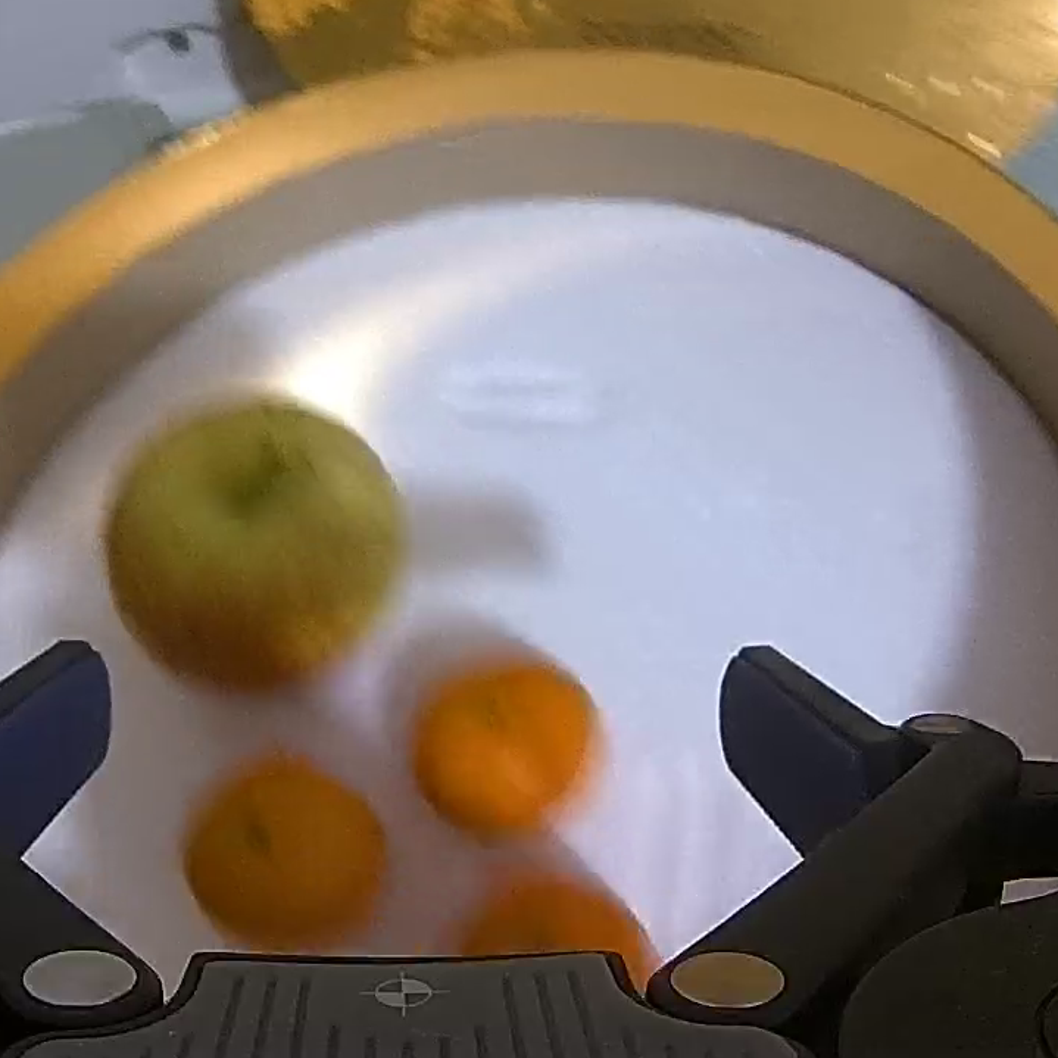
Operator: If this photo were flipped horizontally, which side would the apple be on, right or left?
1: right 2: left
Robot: 1
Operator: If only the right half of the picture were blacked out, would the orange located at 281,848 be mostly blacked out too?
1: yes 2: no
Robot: 2
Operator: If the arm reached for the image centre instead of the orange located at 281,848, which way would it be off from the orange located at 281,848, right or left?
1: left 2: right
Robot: 2
